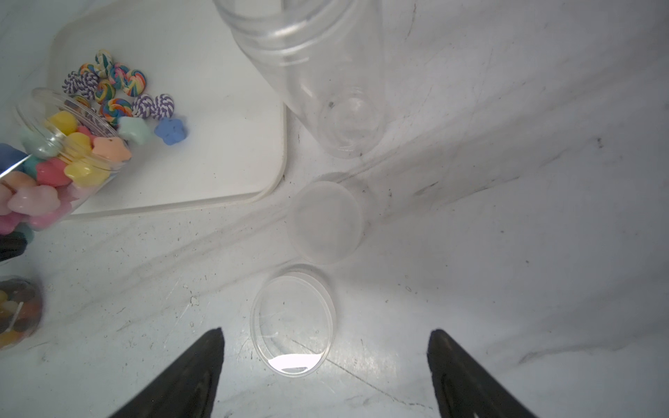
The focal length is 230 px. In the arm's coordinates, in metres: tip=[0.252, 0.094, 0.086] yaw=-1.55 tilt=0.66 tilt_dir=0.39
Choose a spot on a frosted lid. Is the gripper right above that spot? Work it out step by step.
Frosted lid: at (325, 224)
Going straight down, the gripper lands at: (354, 302)
Error right in the image: about -0.021 m
Error up in the image: about 0.051 m
Image right, in the arm's axes = (cos(yaw), sin(yaw)) = (cos(-1.55), sin(-1.55)) = (0.021, -1.000)
Image up, in the arm's axes = (-sin(yaw), cos(yaw)) = (1.000, 0.021)
Move = error right * image right + error up * image up = -0.021 * (0.021, -1.000) + 0.051 * (1.000, 0.021) = (0.051, 0.022) m
Goal = tip + move = (0.252, 0.094) + (0.051, 0.022) = (0.303, 0.116) m
Distance to move = sqrt(0.051^2 + 0.022^2) = 0.056 m
Lined up (within 0.02 m)? 0.056 >= 0.02, so no
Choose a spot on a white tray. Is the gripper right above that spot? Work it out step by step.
White tray: at (217, 162)
Going straight down, the gripper lands at: (354, 302)
Error right in the image: about -0.120 m
Error up in the image: about 0.104 m
Image right, in the arm's axes = (cos(yaw), sin(yaw)) = (cos(-1.55), sin(-1.55)) = (0.021, -1.000)
Image up, in the arm's axes = (-sin(yaw), cos(yaw)) = (1.000, 0.021)
Move = error right * image right + error up * image up = -0.120 * (0.021, -1.000) + 0.104 * (1.000, 0.021) = (0.101, 0.122) m
Goal = tip + move = (0.252, 0.094) + (0.101, 0.122) = (0.353, 0.216) m
Distance to move = sqrt(0.101^2 + 0.122^2) = 0.158 m
Lined up (within 0.02 m)? 0.158 >= 0.02, so no
